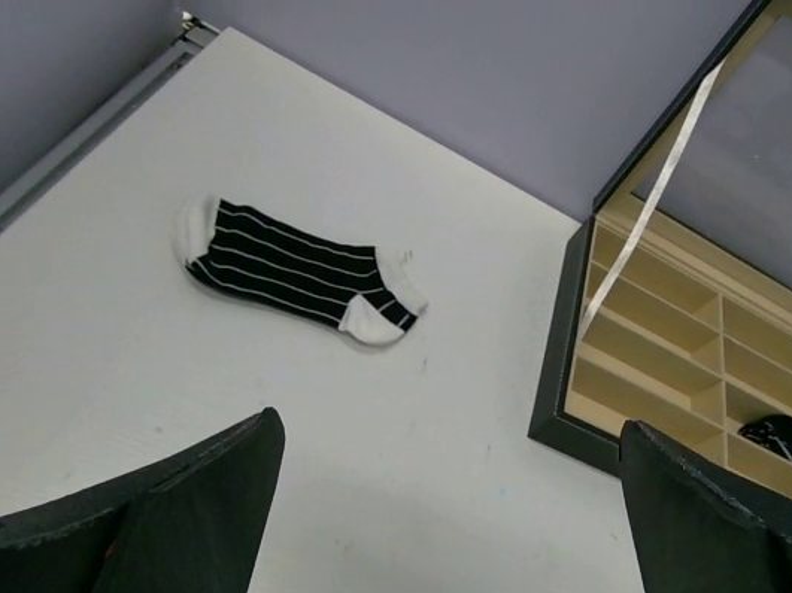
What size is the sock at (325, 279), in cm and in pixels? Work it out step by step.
Real size ≈ 19.3 cm
Opposite edges: (177, 227), (420, 313)
Size in the image = √((420 - 177)² + (313 - 227)²) = 258 px
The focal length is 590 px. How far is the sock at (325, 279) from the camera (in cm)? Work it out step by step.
Depth = focal length · real size / size in the image = 590 · 19.3 / 258 = 44.1 cm
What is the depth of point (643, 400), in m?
0.520
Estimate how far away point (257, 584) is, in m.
0.350
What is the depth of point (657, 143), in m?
0.541
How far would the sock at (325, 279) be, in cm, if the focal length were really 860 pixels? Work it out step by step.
Depth = focal length · real size / size in the image = 860 · 19.3 / 258 = 64.3 cm
